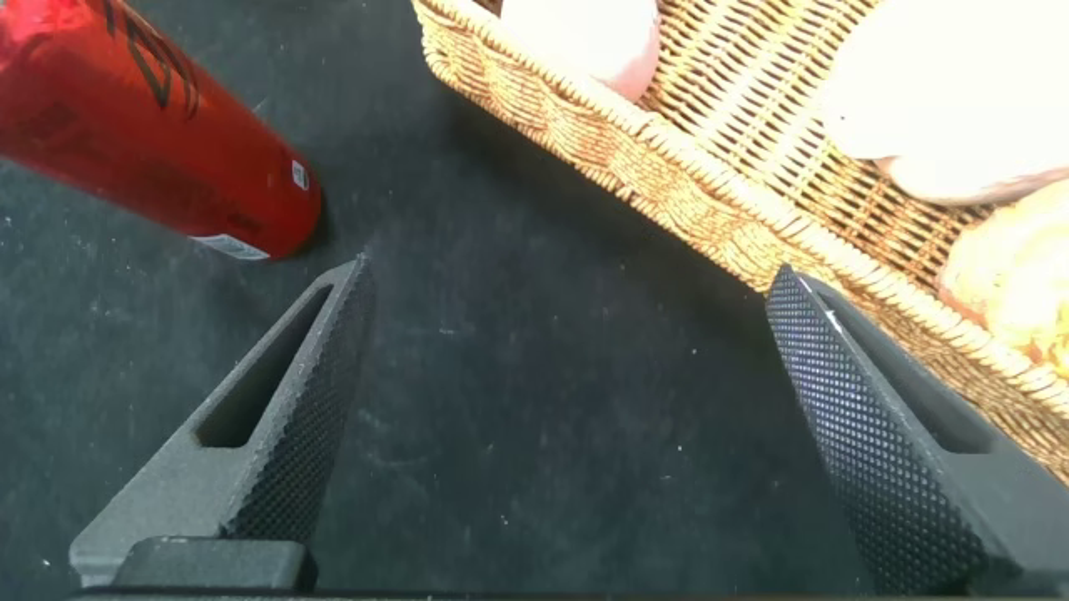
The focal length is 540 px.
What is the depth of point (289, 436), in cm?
8.0
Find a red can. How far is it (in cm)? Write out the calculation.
Location: (159, 142)
Endpoints: (120, 204), (184, 55)
Apparent span = sqrt((184 - 120)^2 + (204 - 55)^2) = 162 px
Actual span: about 5.0 cm
Depth = focal length * actual span / apparent span = 540 * 5.0 / 162 = 16.7 cm
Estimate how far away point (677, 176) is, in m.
0.190
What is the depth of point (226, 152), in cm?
18.4
